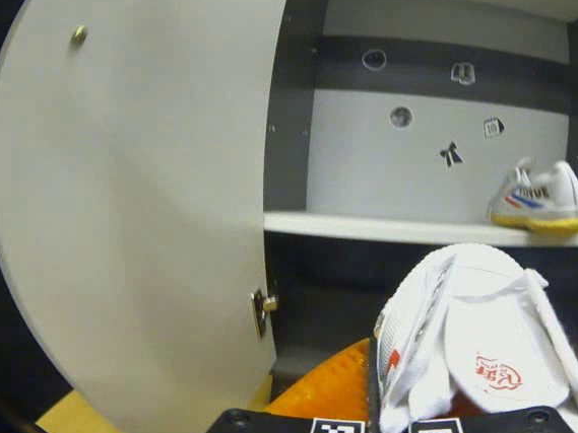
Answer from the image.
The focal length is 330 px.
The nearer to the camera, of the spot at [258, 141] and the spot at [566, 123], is the spot at [258, 141].
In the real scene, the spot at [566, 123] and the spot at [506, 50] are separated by 7.8 in, point to point.
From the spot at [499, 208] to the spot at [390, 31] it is 15.8 in.
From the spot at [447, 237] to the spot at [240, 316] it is 8.2 in.
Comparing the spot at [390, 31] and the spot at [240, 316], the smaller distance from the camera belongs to the spot at [240, 316].
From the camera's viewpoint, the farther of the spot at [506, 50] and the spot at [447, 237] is the spot at [506, 50].
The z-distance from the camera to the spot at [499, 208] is 12.2 in.
